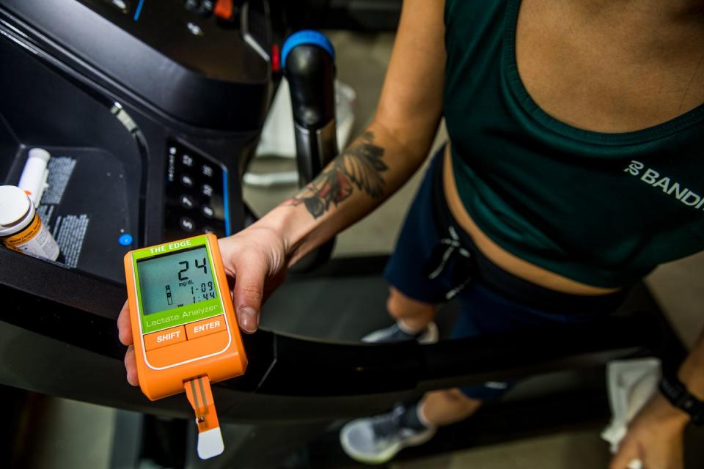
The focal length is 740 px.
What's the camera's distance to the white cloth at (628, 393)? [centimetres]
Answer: Somewhere near 127.7 centimetres.
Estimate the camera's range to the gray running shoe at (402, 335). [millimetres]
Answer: Roughly 1429 millimetres.
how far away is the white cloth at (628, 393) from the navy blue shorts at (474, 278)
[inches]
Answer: ~16.6 inches
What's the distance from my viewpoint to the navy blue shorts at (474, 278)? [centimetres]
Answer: I'd estimate 107.2 centimetres.
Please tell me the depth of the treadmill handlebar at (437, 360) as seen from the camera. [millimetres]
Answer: About 918 millimetres from the camera.
